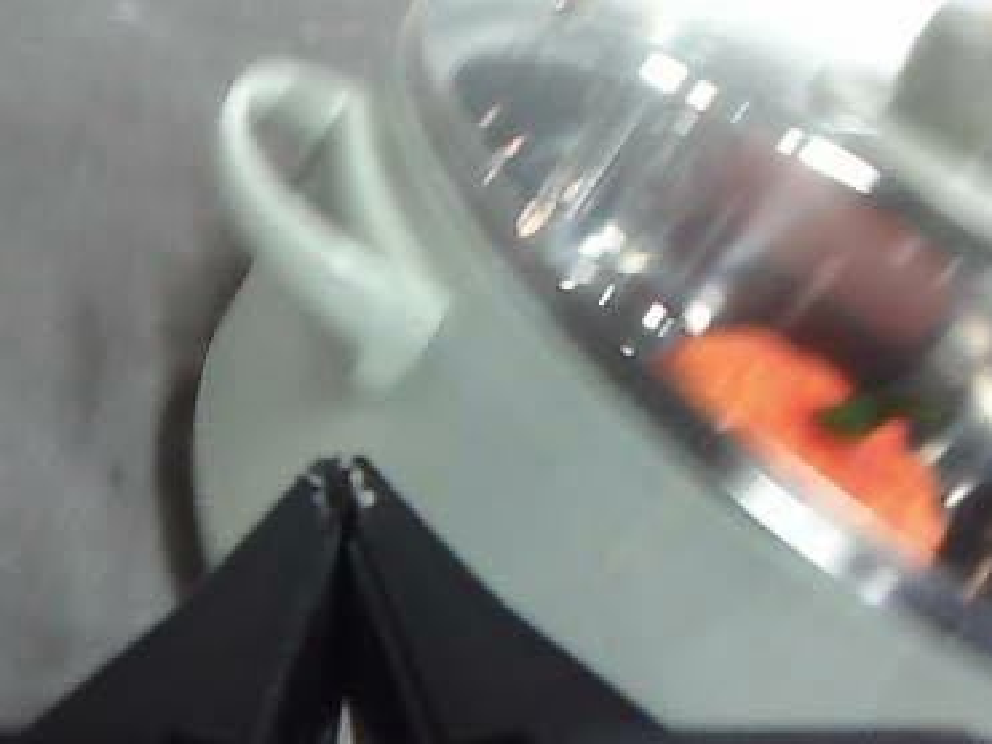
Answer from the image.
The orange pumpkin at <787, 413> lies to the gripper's right.
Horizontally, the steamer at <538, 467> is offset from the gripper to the right.
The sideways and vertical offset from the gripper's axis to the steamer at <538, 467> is 0.035 meters right and 0.037 meters down.
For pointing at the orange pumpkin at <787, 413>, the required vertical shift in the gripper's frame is down.
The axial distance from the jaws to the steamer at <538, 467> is 0.070 meters.
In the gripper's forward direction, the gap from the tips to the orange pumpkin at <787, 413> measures 0.148 meters.
